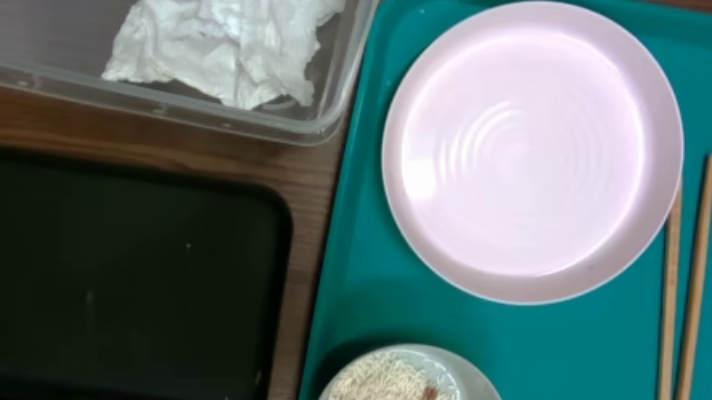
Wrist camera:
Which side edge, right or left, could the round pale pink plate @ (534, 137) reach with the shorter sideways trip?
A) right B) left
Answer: A)
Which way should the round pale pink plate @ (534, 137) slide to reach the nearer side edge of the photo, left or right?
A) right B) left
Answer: A)
